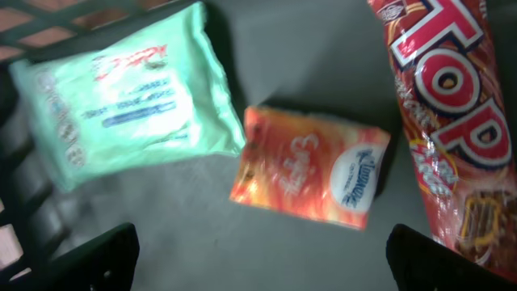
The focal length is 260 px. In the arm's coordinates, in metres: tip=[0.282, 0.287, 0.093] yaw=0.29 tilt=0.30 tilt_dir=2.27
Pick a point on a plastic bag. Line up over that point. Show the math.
Plastic bag: pixel (308, 175)
Spot straight below the gripper: (269, 192)
Gap right in the picture ≈ 0.021 m
Gap up in the picture ≈ 0.010 m
Picture right, in the arm's axes = (cos(yaw), sin(yaw)) = (cos(0.29), sin(0.29)) = (0.958, 0.286)
Picture up, in the arm's axes = (-sin(yaw), cos(yaw)) = (-0.286, 0.958)
Move = gap right × picture right + gap up × picture up = 0.021 × (0.958, 0.286) + 0.010 × (-0.286, 0.958) = (0.017, 0.016) m
Goal = tip + move = (0.282, 0.287) + (0.017, 0.016) = (0.299, 0.303) m
Length of the move = √(0.017² + 0.016²) = 0.023 m
Lined up before moving (within 0.02 m)? 0.023 ≥ 0.02, so no
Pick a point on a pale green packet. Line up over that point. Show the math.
Pale green packet: pixel (128, 102)
Spot straight below the gripper: (269, 192)
Gap right in the picture ≈ -0.083 m
Gap up in the picture ≈ 0.047 m
Picture right, in the arm's axes = (cos(yaw), sin(yaw)) = (cos(0.29), sin(0.29)) = (0.958, 0.286)
Picture up, in the arm's axes = (-sin(yaw), cos(yaw)) = (-0.286, 0.958)
Move = gap right × picture right + gap up × picture up = -0.083 × (0.958, 0.286) + 0.047 × (-0.286, 0.958) = (-0.093, 0.021) m
Goal = tip + move = (0.282, 0.287) + (-0.093, 0.021) = (0.189, 0.308) m
Length of the move = √((-0.093)² + 0.021²) = 0.095 m
Lined up before moving (within 0.02 m)? 0.095 ≥ 0.02, so no
